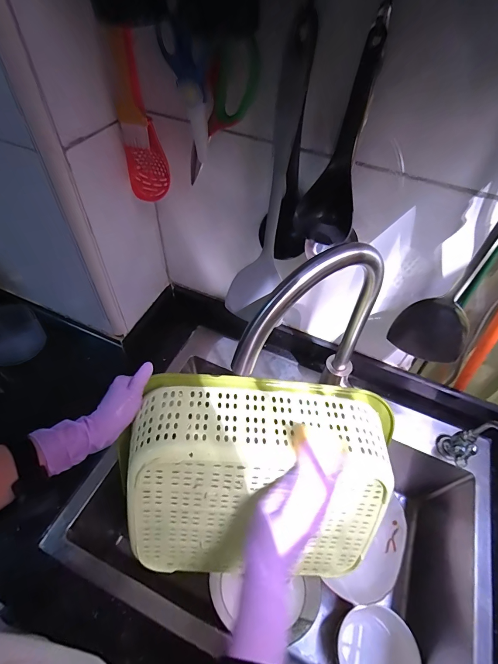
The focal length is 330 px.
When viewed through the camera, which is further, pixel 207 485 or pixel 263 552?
pixel 207 485

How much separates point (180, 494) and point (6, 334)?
1.605 feet

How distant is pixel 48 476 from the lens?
41.2 centimetres

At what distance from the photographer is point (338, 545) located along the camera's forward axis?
0.479m

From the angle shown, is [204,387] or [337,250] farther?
[204,387]

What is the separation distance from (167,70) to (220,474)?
0.477 meters

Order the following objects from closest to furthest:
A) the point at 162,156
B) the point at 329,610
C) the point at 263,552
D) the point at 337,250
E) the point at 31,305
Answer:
the point at 337,250, the point at 263,552, the point at 162,156, the point at 329,610, the point at 31,305

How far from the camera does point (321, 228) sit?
0.422 meters

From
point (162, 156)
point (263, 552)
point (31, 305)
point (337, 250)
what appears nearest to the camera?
point (337, 250)

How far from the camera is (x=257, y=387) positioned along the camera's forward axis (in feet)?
1.598

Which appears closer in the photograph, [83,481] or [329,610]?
[83,481]

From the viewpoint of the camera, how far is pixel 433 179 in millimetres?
379

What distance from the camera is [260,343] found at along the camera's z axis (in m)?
0.324

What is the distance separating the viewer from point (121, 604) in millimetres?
436

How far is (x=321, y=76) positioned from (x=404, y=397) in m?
0.539

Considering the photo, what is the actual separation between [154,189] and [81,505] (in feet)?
1.612

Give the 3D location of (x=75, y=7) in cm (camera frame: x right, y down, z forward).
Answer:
(-16.1, -30.0, 30.9)

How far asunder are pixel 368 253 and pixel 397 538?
1.924ft

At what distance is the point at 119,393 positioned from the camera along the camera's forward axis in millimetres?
472

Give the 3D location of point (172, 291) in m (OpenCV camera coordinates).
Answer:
(-0.166, -0.087, 0.727)

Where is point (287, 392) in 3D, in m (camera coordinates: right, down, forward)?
(0.058, 0.089, 0.490)

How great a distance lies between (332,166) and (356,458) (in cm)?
35.4

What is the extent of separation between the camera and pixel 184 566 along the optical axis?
0.482 m
